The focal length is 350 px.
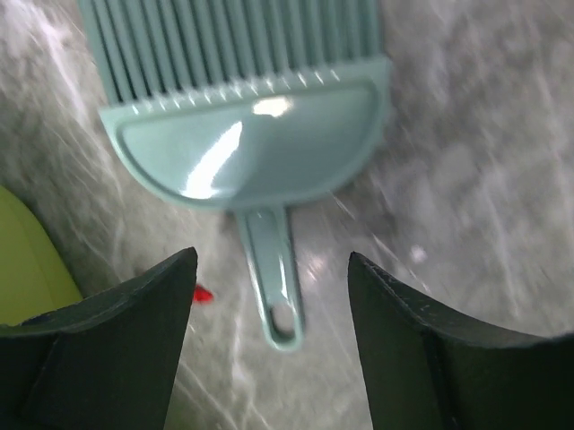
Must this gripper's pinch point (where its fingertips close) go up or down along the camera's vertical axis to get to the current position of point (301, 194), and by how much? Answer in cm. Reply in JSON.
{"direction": "up", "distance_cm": 2.8}

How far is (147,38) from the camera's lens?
0.474 feet

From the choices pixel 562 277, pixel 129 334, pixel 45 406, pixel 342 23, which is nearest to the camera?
pixel 45 406

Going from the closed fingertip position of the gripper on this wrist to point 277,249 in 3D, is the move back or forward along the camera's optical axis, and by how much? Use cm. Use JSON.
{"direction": "forward", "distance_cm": 2.2}

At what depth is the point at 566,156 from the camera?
0.141m

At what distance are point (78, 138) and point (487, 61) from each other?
0.590 ft

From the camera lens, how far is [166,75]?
149 mm

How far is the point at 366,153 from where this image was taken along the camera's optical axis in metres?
0.151

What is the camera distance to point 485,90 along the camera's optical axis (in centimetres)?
13.6

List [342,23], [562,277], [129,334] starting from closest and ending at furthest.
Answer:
[129,334] → [342,23] → [562,277]

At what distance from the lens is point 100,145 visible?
16.5 cm

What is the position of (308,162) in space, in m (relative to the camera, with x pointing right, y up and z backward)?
(0.010, 0.024, -0.155)

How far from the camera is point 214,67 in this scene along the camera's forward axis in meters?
0.145

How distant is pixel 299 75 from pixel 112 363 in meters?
0.120

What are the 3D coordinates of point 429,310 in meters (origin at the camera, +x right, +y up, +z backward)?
(0.035, -0.023, -0.085)

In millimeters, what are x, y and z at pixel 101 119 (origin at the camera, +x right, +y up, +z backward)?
(-85, 45, -160)

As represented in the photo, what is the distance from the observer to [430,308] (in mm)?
87

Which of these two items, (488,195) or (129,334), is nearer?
(129,334)

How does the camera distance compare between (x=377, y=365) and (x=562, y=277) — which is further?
(x=562, y=277)

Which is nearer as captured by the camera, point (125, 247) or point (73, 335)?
point (73, 335)

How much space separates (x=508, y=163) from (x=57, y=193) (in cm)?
21.1

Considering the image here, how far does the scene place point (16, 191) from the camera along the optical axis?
0.179m

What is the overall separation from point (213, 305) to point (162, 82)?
112mm

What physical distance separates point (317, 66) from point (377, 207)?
0.065 meters

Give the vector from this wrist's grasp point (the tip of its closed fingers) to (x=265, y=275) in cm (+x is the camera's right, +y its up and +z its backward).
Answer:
(-0.4, -1.2, -2.8)

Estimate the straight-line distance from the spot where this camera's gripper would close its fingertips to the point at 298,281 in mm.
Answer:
33

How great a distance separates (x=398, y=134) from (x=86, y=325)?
129 millimetres
